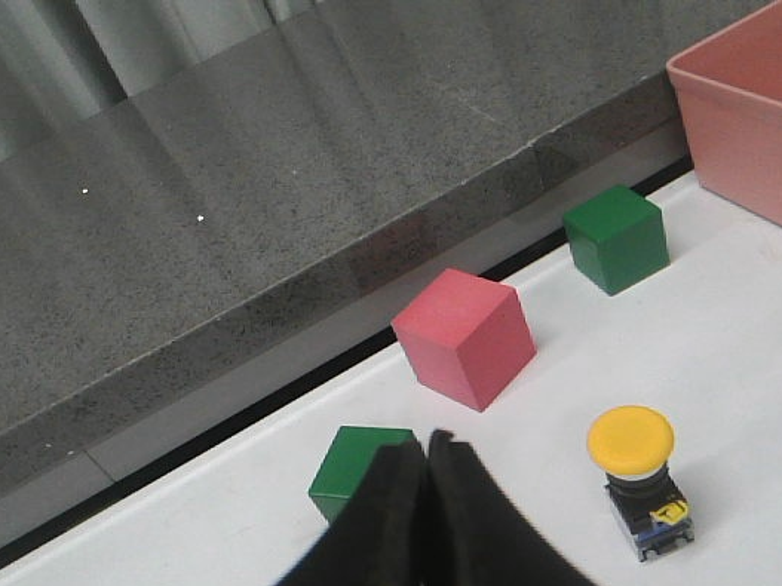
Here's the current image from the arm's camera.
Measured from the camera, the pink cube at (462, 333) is 444 millimeters away.
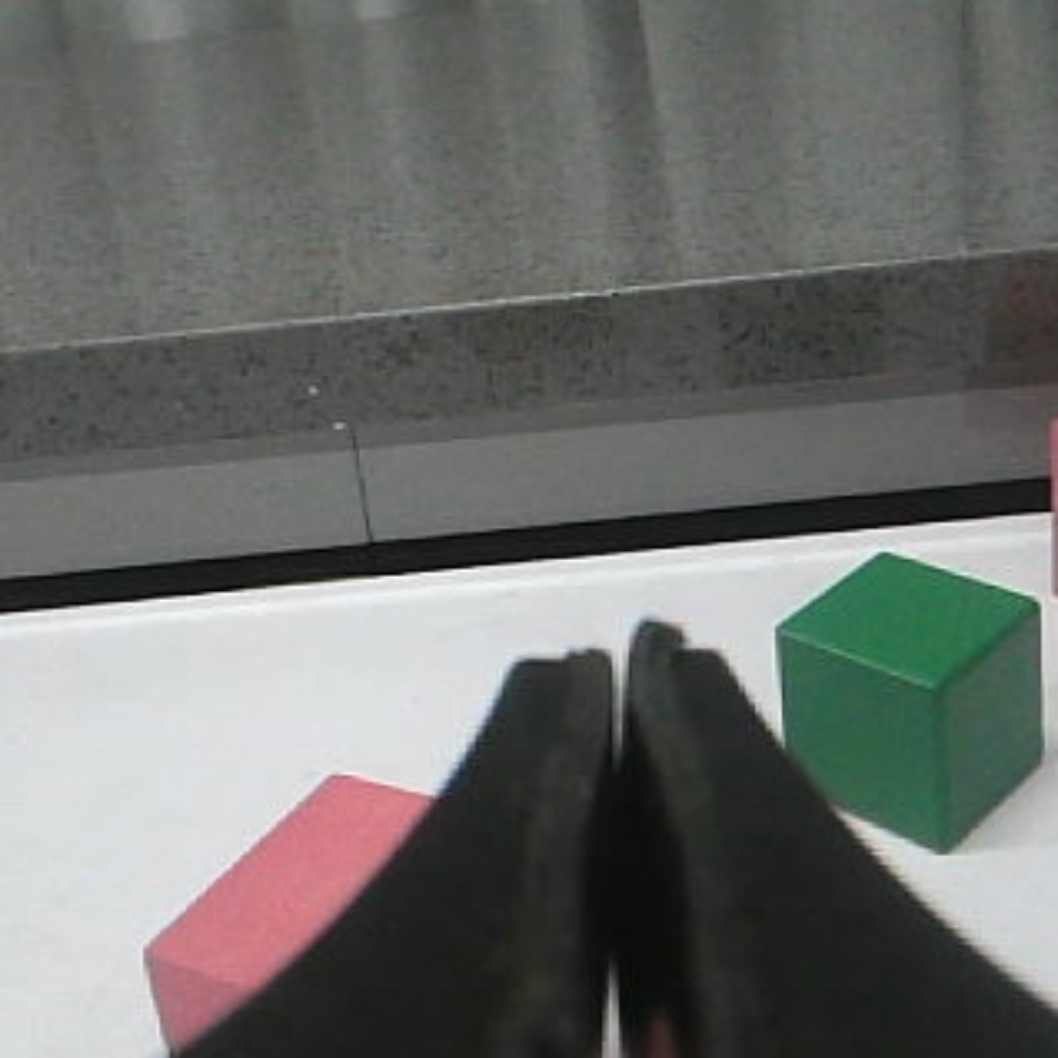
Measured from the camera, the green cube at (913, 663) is 397 millimeters away.
